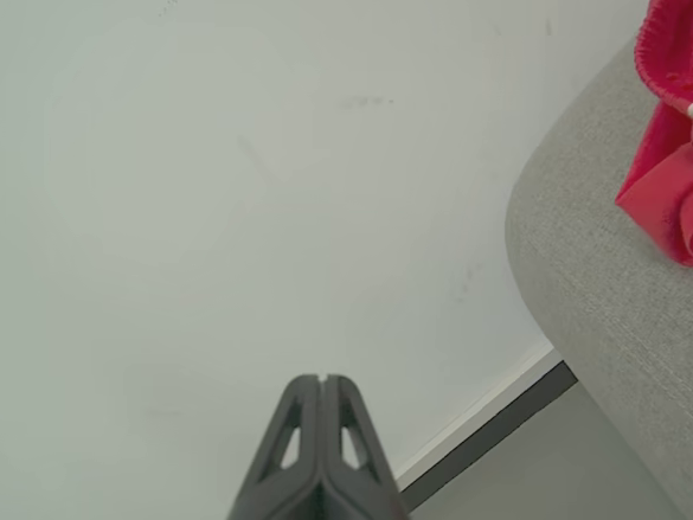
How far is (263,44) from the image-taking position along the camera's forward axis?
0.552 m

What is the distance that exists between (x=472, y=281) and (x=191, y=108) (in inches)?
13.62

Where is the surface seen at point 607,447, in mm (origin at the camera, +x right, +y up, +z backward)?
(294, -211, -634)

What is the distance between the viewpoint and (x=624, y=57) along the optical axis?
41.8cm

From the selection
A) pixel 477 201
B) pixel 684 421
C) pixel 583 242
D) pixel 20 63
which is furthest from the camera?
pixel 477 201

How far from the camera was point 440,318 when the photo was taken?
2.221 feet

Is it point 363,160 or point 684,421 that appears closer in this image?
point 684,421

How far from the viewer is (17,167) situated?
1.868 ft

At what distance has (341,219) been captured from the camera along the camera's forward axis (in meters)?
0.621

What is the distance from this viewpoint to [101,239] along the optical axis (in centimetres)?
60.3

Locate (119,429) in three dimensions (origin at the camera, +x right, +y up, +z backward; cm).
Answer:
(-29.0, -21.2, -69.2)

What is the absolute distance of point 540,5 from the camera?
0.564 metres

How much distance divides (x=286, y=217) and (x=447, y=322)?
0.226 metres

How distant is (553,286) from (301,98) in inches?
12.25

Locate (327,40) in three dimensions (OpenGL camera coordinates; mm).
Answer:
(-20, 195, -557)

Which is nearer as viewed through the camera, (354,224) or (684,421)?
(684,421)

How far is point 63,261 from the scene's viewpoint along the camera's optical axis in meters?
0.608

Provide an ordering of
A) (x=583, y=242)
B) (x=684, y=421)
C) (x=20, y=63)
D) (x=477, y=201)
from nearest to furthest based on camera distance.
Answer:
(x=684, y=421) < (x=583, y=242) < (x=20, y=63) < (x=477, y=201)

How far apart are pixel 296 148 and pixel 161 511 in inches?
20.68

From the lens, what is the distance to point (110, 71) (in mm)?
547

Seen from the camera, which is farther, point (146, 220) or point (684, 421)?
point (146, 220)

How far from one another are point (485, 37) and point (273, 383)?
430mm

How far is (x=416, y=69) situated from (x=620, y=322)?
0.352 metres
